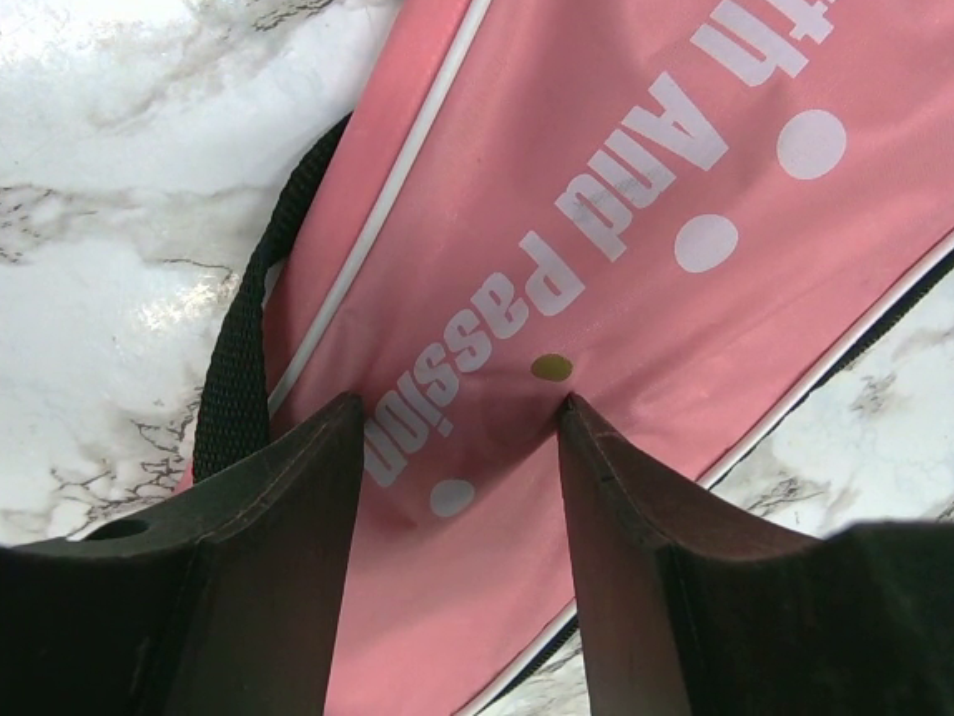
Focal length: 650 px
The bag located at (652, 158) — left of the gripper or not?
No.

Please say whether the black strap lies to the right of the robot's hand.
No.

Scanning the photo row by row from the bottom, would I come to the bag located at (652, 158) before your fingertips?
No.

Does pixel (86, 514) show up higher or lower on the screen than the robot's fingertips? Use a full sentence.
In the picture, pixel (86, 514) appears lower than the robot's fingertips.

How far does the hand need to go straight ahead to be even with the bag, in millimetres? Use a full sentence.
Depth-wise, along the approach, the bag lies in front of the fingers by 23 mm.

